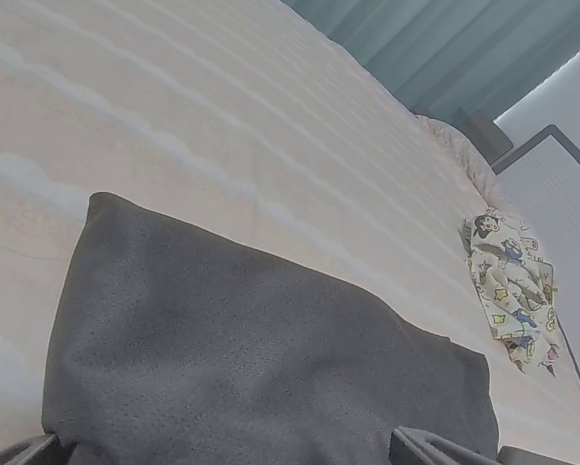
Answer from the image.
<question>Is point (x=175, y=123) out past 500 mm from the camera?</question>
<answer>No.</answer>
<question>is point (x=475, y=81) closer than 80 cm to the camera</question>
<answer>No.</answer>
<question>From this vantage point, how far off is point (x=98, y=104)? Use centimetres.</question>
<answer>17.7</answer>
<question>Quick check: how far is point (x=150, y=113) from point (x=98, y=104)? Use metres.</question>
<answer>0.035</answer>
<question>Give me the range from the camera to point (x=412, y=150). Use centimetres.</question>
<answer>78.9</answer>
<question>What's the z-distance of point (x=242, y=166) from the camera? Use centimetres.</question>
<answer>24.1</answer>
